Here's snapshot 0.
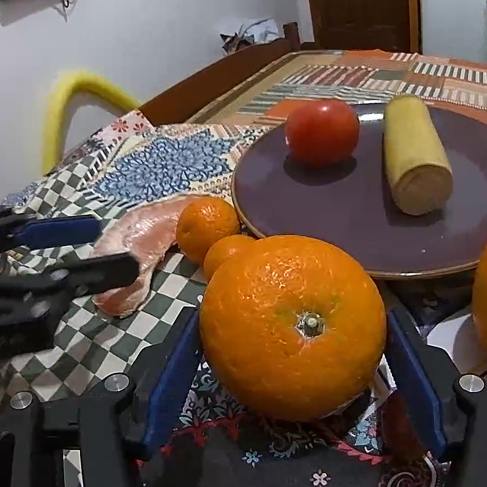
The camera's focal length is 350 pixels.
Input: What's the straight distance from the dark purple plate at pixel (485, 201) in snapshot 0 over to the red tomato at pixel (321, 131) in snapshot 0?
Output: My estimate is 10.8 cm.
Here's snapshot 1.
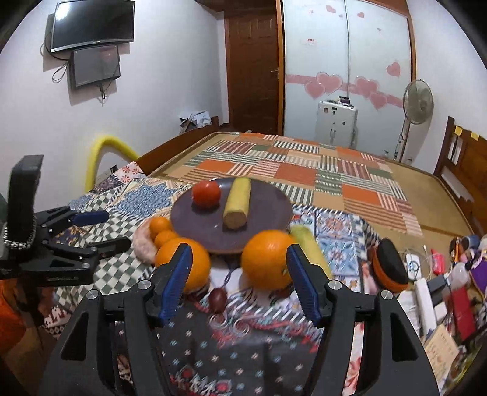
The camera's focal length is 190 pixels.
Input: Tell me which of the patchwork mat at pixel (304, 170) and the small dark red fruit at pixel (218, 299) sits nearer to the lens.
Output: That's the small dark red fruit.
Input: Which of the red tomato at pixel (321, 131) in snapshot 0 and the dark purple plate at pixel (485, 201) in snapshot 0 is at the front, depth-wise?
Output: the dark purple plate
